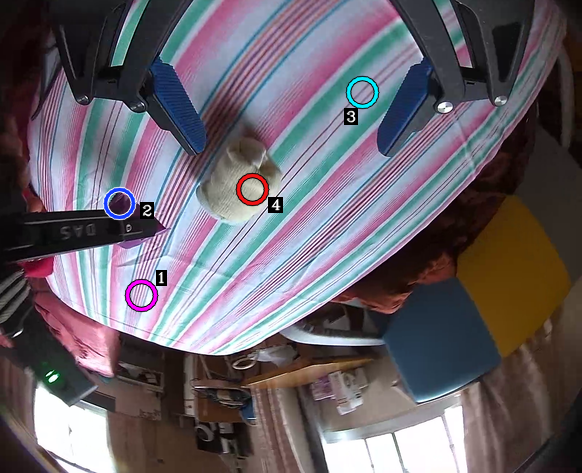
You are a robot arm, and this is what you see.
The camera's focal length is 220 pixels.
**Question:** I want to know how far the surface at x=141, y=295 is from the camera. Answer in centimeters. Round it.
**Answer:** about 30cm

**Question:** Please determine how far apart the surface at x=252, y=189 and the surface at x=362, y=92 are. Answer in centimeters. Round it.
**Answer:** about 13cm

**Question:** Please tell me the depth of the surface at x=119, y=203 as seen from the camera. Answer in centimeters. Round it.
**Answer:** about 13cm

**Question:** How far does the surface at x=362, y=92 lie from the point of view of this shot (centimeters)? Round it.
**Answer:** about 17cm

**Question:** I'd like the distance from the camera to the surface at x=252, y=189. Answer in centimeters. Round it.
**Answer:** about 17cm

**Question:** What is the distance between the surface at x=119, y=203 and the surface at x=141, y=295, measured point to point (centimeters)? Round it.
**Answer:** about 26cm

